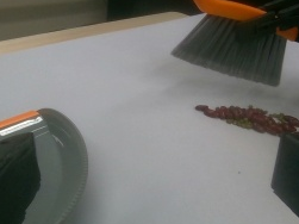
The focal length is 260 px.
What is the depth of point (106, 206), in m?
0.190
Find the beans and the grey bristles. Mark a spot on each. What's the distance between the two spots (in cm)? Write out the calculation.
Beans: pixel (251, 114), depth ~ 30.4 cm
Grey bristles: pixel (234, 51), depth ~ 30.2 cm
Difference in the image plane ~ 7.7 cm
Depth difference = 30.4 - 30.2 = 0.2 cm
Distance = sqrt(difference in the image plane**2 + depth difference**2) = sqrt(7.7**2 + 0.2**2) = 7.7 cm
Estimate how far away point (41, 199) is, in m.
0.188
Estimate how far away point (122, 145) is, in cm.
24.3
